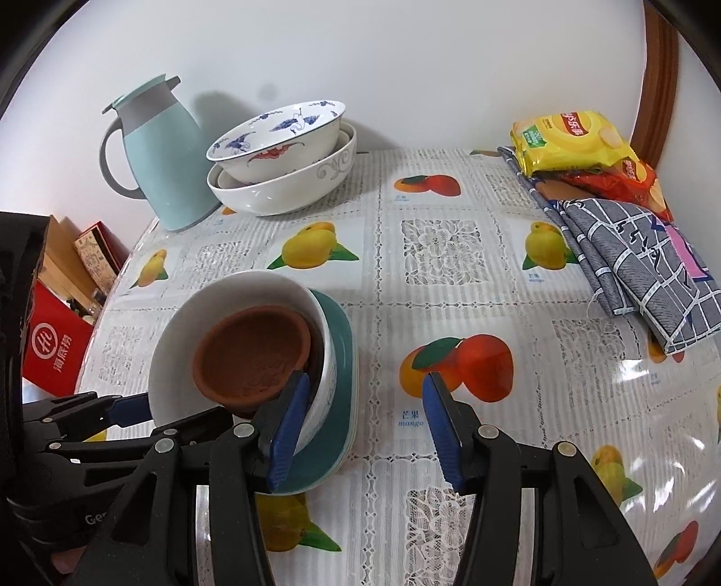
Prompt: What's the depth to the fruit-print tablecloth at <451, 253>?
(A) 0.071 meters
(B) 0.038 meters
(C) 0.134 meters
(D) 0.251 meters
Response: D

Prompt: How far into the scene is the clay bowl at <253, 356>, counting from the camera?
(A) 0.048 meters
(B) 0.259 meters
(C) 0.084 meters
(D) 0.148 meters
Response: D

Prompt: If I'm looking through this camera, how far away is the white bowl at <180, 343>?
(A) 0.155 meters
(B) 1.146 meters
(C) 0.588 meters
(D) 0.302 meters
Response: A

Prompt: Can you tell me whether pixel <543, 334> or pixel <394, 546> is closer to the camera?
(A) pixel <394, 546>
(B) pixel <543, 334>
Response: A

